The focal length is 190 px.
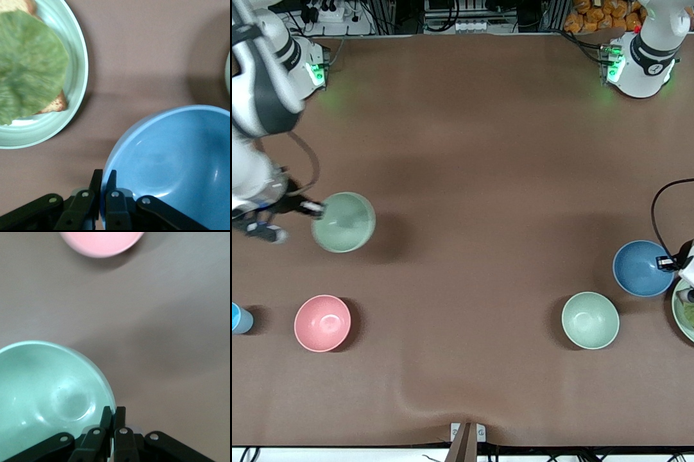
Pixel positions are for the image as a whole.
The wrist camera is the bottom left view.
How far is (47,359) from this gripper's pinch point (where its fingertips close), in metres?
0.08

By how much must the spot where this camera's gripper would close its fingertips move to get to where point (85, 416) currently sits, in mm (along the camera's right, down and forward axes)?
(-33, 20, 51)

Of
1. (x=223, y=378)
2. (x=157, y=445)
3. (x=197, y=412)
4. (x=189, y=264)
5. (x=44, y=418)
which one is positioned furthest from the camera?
(x=197, y=412)

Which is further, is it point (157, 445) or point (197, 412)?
point (197, 412)

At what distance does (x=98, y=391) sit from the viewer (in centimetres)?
20.4

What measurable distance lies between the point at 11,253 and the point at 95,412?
318mm

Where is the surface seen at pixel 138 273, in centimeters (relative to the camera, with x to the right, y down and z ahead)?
(3.9, -12.2, 30.5)

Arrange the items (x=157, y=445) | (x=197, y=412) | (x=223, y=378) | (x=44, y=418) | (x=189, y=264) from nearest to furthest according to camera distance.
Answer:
(x=157, y=445) < (x=44, y=418) < (x=189, y=264) < (x=223, y=378) < (x=197, y=412)

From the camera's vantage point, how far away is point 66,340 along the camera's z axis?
36.1cm

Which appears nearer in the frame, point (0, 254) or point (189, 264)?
point (189, 264)

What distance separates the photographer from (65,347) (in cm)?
15.8

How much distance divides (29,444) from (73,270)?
0.879ft

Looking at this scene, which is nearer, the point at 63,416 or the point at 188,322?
the point at 63,416

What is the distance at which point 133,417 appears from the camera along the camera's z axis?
0.37 metres

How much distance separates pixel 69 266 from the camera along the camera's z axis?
1.065 ft

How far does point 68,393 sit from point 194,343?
224mm

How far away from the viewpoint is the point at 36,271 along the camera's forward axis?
13.35 inches

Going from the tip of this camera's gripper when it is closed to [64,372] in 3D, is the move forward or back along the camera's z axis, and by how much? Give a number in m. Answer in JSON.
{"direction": "forward", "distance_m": 0.036}

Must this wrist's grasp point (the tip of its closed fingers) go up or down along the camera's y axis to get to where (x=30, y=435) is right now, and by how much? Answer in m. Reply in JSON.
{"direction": "down", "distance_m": 0.031}

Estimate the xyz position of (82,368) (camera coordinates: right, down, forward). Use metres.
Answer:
(-0.034, 0.023, 0.194)

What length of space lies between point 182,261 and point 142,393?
0.800 ft

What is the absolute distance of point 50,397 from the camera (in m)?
0.21

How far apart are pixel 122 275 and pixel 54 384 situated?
208 mm

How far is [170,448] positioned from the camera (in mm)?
95

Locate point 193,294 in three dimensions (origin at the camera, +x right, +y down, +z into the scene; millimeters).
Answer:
(129, -85, 296)

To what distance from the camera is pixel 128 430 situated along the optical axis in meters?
0.12

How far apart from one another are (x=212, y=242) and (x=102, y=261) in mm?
175
